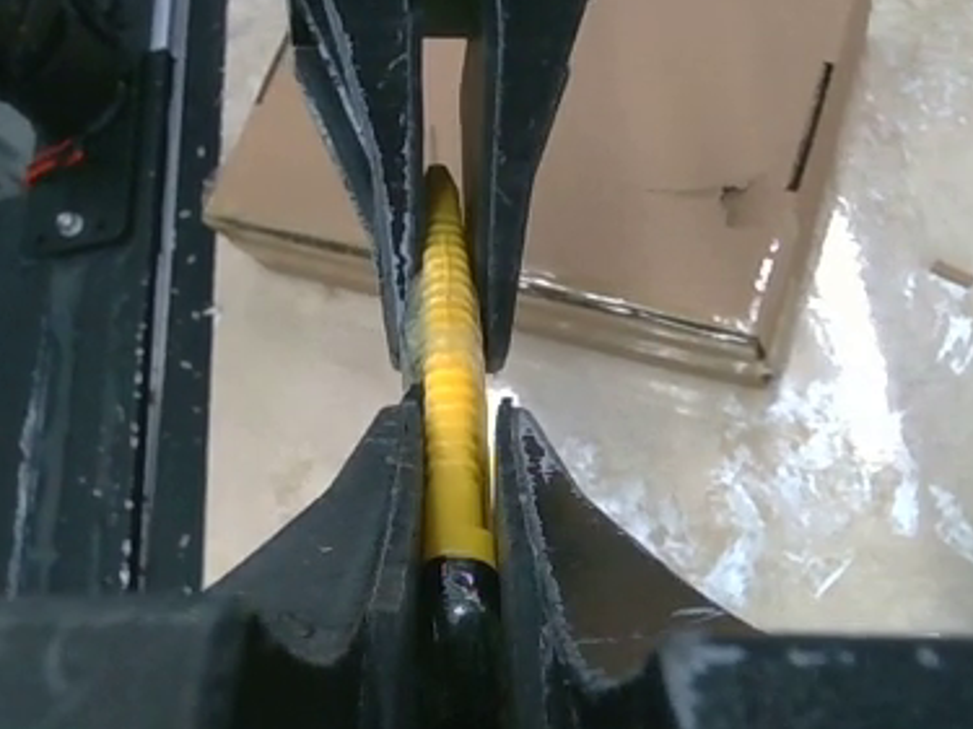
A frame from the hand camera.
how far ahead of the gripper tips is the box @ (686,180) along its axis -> 0.218 m.
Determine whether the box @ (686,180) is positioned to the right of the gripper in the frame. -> Yes.
